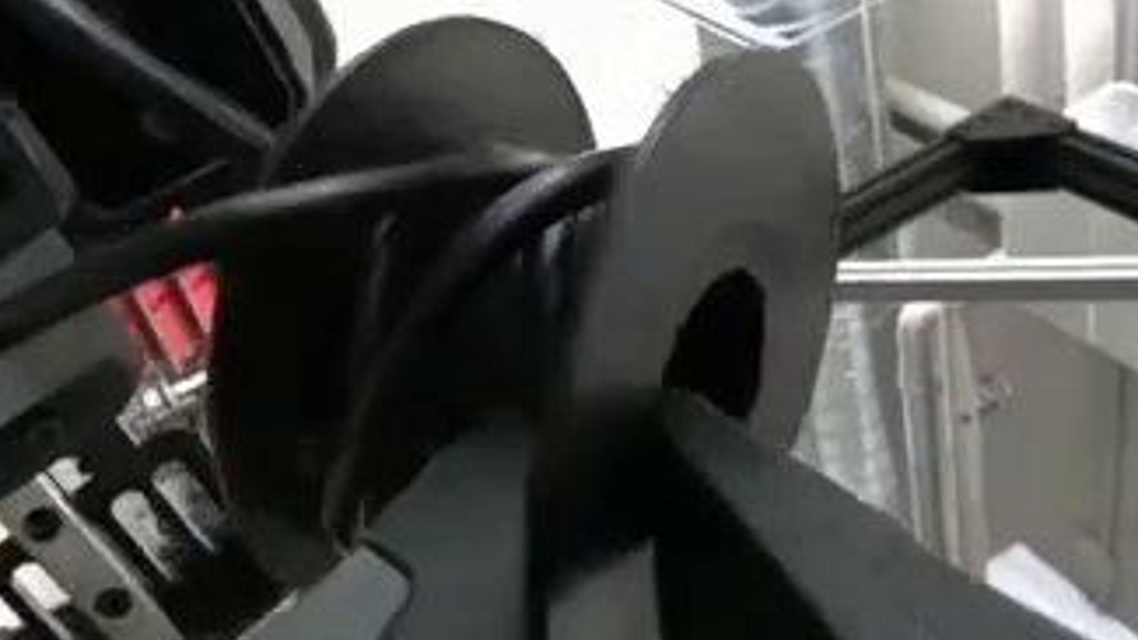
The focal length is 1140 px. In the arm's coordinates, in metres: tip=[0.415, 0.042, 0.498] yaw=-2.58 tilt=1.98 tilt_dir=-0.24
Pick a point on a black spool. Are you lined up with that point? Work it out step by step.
Black spool: at (505, 271)
Going straight down, the gripper lands at: (577, 440)
Offset right in the picture ≈ -0.017 m
Offset up in the picture ≈ -0.005 m, ignoring height (the point only appears above the landing spot because of the viewpoint)
Picture right, in the arm's axes = (cos(yaw), sin(yaw)) = (cos(-2.58), sin(-2.58)) = (-0.846, -0.533)
Picture up, in the arm's axes = (-sin(yaw), cos(yaw)) = (0.533, -0.846)
Move = offset right × picture right + offset up × picture up = -0.017 × (-0.846, -0.533) + (-0.005) × (0.533, -0.846) = (0.012, 0.013) m
Target = tip + move = (0.415, 0.042) + (0.012, 0.013) = (0.427, 0.055) m
Distance to move = √(0.012² + 0.013²) = 0.018 m
Lined up (within 0.02 m)? 0.018 < 0.02, so yes
